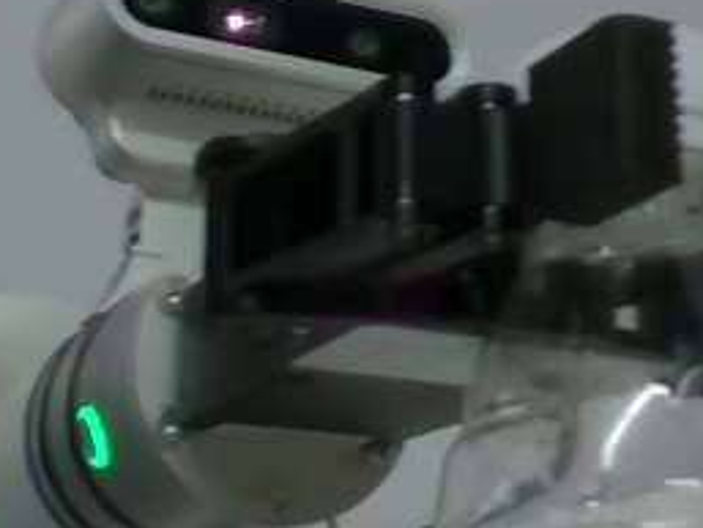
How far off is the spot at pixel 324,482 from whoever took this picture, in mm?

355 millimetres

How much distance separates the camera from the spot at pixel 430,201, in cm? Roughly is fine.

24 centimetres

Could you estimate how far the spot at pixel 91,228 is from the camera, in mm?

735 millimetres

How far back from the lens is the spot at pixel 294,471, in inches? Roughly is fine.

14 inches

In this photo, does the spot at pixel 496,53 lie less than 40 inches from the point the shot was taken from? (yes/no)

Yes

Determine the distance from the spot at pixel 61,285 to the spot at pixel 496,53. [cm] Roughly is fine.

22 centimetres

